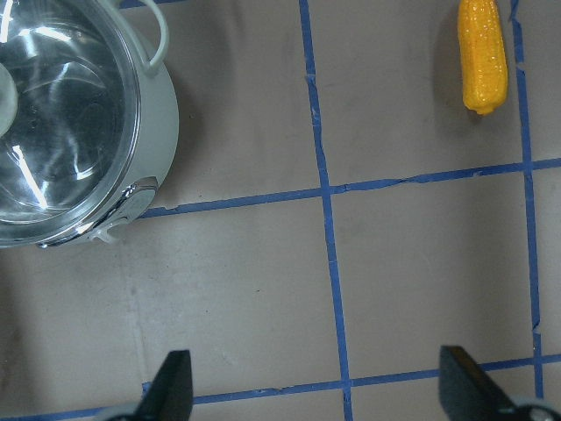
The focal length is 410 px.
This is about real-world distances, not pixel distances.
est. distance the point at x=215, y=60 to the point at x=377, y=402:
45.4 centimeters
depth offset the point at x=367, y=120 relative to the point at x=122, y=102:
11.5 centimeters
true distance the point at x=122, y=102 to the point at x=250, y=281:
24.7 centimeters
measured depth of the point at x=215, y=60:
46.2 centimeters
